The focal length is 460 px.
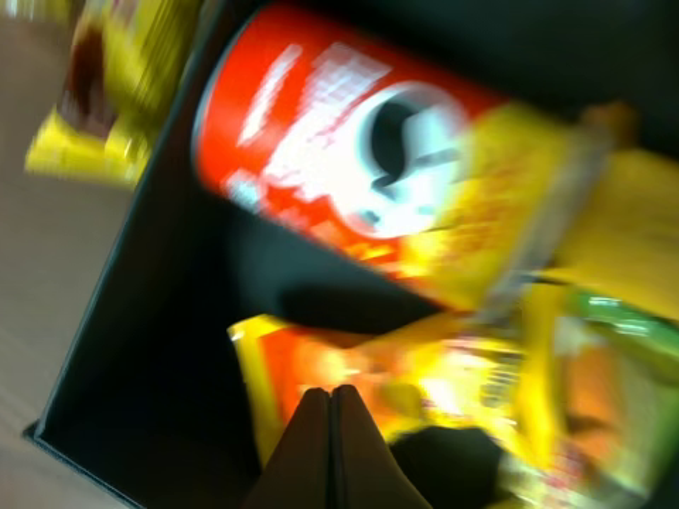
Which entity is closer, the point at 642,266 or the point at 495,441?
the point at 642,266

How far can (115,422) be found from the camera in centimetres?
15.4

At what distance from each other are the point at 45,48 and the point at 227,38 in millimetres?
146

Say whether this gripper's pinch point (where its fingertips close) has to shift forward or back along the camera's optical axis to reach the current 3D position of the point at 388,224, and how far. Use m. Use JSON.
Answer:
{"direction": "forward", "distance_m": 0.027}

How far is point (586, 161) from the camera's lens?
115 millimetres

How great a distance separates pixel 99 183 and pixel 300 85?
0.455ft

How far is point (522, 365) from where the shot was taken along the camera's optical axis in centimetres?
15.6

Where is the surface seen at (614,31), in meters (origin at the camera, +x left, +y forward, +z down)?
(-0.102, 0.171, -0.082)

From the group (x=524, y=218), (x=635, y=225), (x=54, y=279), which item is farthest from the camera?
(x=54, y=279)

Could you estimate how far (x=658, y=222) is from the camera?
14.9cm

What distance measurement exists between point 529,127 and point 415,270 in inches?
1.83

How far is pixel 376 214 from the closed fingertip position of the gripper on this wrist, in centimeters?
5.4

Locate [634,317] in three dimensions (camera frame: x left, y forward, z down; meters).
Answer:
(-0.102, 0.162, 0.022)

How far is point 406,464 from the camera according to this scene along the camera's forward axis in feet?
0.645

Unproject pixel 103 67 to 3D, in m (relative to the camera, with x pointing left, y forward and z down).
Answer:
(0.093, 0.177, -0.074)

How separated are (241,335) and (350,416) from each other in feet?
0.319

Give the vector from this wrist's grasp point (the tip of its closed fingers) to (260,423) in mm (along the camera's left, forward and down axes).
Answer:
(25, 72, 28)

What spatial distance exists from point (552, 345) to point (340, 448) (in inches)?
4.65

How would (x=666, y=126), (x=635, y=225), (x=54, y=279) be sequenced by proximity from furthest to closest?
(x=54, y=279)
(x=666, y=126)
(x=635, y=225)

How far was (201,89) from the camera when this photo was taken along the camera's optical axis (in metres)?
0.124

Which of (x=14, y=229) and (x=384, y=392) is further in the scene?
(x=14, y=229)

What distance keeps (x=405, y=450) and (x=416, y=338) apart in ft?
0.221

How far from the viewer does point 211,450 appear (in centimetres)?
17.0

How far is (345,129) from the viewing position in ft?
0.392

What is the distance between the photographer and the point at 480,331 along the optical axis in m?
0.155

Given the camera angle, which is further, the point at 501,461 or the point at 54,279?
the point at 54,279

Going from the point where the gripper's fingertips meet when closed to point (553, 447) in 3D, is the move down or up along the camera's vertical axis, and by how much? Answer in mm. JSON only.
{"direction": "down", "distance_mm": 31}
